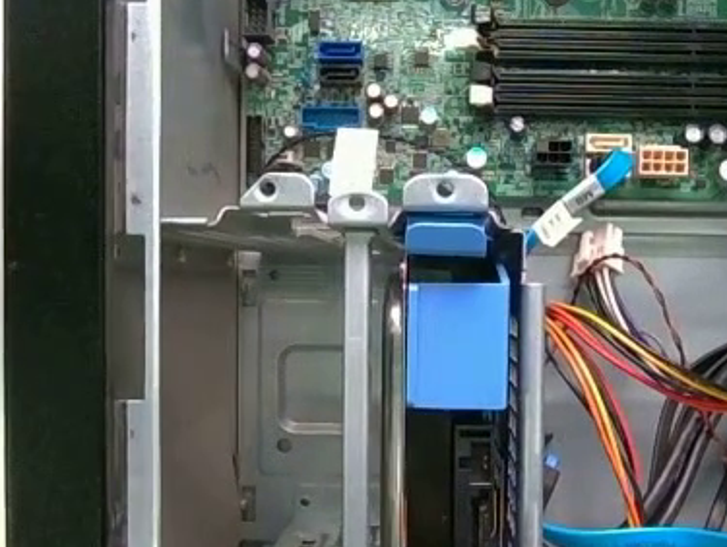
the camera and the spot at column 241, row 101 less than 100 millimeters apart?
nope
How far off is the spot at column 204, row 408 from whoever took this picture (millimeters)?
265 millimeters
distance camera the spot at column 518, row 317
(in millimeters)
166 millimeters
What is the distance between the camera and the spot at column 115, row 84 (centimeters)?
15.1 centimeters
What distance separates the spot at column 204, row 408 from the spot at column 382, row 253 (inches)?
4.8 inches
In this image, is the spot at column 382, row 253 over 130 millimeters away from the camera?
yep
